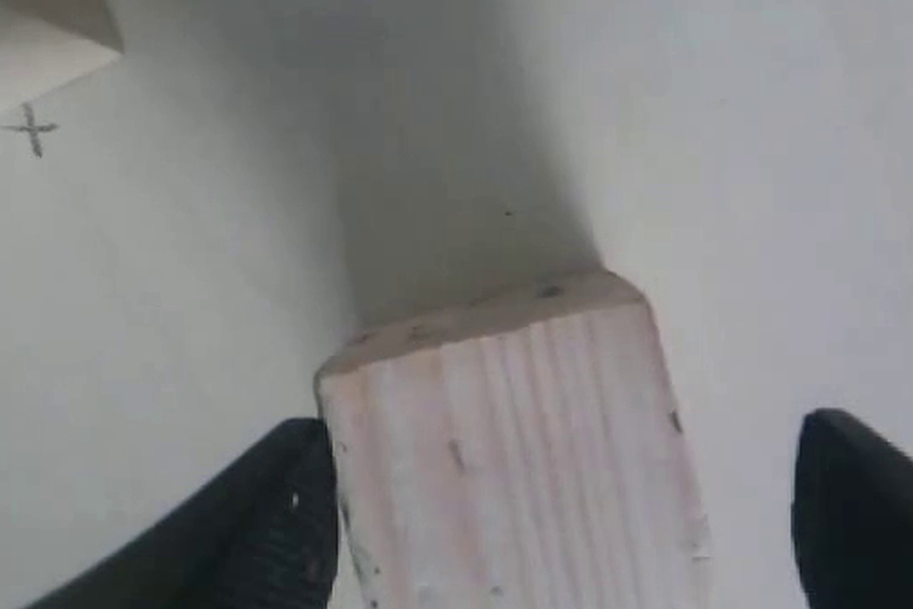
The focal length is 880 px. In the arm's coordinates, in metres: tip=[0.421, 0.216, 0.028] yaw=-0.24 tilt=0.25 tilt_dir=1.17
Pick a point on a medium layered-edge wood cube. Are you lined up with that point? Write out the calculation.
Medium layered-edge wood cube: at (520, 489)
Where the gripper would land: (565, 478)
Gap right in the image ~ -0.007 m
Gap up in the image ~ -0.002 m
Image right, in the arm's axes = (cos(yaw), sin(yaw)) = (cos(-0.24), sin(-0.24)) = (0.971, -0.238)
Image up, in the arm's axes = (-sin(yaw), cos(yaw)) = (0.238, 0.971)
Move = gap right * image right + gap up * image up = -0.007 * (0.971, -0.238) + (-0.002) * (0.238, 0.971) = (-0.007, 0.000) m
Target = tip + move = (0.421, 0.216) + (-0.007, 0.000) = (0.414, 0.216) m
Distance to move = sqrt((-0.007)**2 + 0.000**2) = 0.007 m
Lined up (within 0.02 m)? 0.007 < 0.02, so yes
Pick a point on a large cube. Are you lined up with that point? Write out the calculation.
Large cube: at (38, 20)
Where the gripper would land: (565, 478)
Gap right in the image ~ -0.078 m
Gap up in the image ~ 0.061 m
Image right, in the arm's axes = (cos(yaw), sin(yaw)) = (cos(-0.24), sin(-0.24)) = (0.971, -0.238)
Image up, in the arm's axes = (-sin(yaw), cos(yaw)) = (0.238, 0.971)
Move = gap right * image right + gap up * image up = -0.078 * (0.971, -0.238) + 0.061 * (0.238, 0.971) = (-0.061, 0.078) m
Target = tip + move = (0.421, 0.216) + (-0.061, 0.078) = (0.360, 0.294) m
Distance to move = sqrt((-0.061)**2 + 0.078**2) = 0.099 m
Lined up (within 0.02 m)? 0.099 >= 0.02, so no
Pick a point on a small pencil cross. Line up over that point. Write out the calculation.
Small pencil cross: at (35, 128)
Where the gripper would land: (565, 478)
Gap right in the image ~ -0.095 m
Gap up in the image ~ 0.046 m
Image right, in the arm's axes = (cos(yaw), sin(yaw)) = (cos(-0.24), sin(-0.24)) = (0.971, -0.238)
Image up, in the arm's axes = (-sin(yaw), cos(yaw)) = (0.238, 0.971)
Move = gap right * image right + gap up * image up = -0.095 * (0.971, -0.238) + 0.046 * (0.238, 0.971) = (-0.081, 0.067) m
Target = tip + move = (0.421, 0.216) + (-0.081, 0.067) = (0.340, 0.283) m
Distance to move = sqrt((-0.081)**2 + 0.067**2) = 0.105 m
Already lined up (within 0.02 m)? 0.105 >= 0.02, so no
